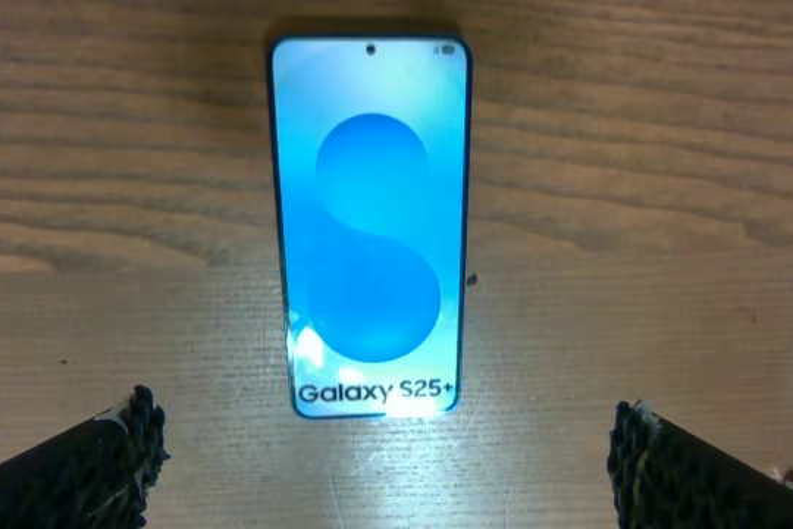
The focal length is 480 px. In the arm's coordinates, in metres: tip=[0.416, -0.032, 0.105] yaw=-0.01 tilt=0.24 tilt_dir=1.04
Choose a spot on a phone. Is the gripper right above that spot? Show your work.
Phone: at (367, 90)
Going straight down, the gripper lands at: (356, 285)
Gap right in the picture ~ 0.004 m
Gap up in the picture ~ 0.075 m
Picture right, in the arm's axes = (cos(yaw), sin(yaw)) = (cos(-0.01), sin(-0.01)) = (1.000, -0.010)
Picture up, in the arm's axes = (-sin(yaw), cos(yaw)) = (0.010, 1.000)
Move = gap right * picture right + gap up * picture up = 0.004 * (1.000, -0.010) + 0.075 * (0.010, 1.000) = (0.005, 0.075) m
New position = tip + move = (0.416, -0.032) + (0.005, 0.075) = (0.421, 0.043) m
Distance to move = sqrt(0.005**2 + 0.075**2) = 0.075 m
Lined up (within 0.02 m)? 0.075 >= 0.02, so no
